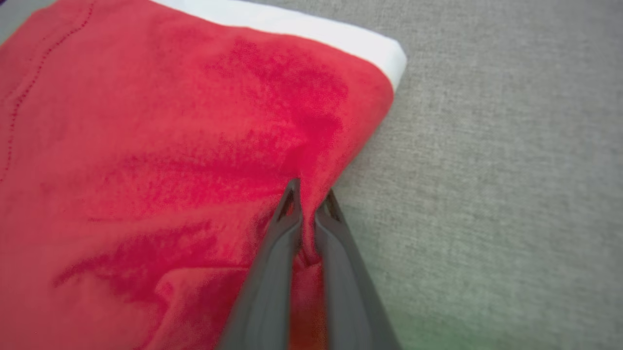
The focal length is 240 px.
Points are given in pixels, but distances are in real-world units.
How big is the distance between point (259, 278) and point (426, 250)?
0.061m

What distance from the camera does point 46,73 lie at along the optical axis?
0.461 ft

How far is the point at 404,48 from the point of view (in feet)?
0.373

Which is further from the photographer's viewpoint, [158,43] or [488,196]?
[158,43]

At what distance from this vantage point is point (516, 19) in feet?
0.359

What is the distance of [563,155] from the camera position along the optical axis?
86 mm

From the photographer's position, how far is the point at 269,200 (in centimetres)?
9.7

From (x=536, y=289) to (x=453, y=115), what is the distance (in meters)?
0.070

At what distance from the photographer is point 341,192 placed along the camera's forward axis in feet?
0.318

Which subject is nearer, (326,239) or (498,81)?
(326,239)

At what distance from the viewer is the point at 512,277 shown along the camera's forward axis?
7.8 cm

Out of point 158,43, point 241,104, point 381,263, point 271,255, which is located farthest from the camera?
point 158,43

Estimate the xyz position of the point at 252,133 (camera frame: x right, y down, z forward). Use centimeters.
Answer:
(-2.5, -1.7, 10.4)

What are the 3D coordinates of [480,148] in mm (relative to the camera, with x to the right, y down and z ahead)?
(68, -9, 93)

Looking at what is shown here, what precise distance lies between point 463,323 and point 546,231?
4.4 cm

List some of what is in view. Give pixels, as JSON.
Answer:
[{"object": "garment", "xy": [170, 146]}]

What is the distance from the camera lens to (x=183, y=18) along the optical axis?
13.8cm

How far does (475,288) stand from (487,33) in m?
0.114
